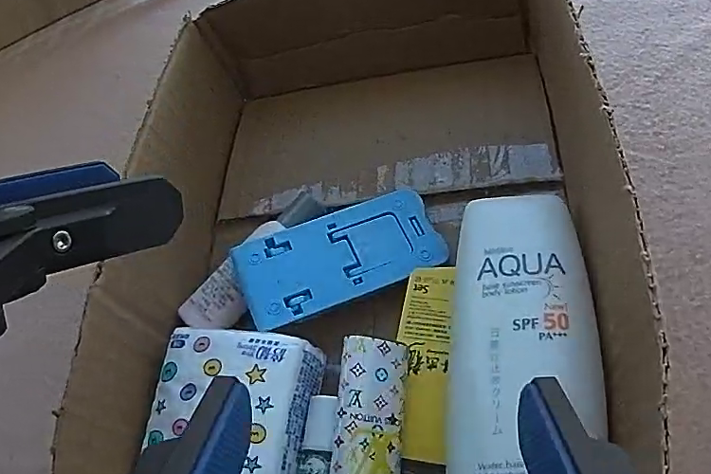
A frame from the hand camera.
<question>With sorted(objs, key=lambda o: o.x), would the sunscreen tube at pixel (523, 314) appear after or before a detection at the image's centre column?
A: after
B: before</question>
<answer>A</answer>
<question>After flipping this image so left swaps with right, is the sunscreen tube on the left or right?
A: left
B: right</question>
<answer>A</answer>
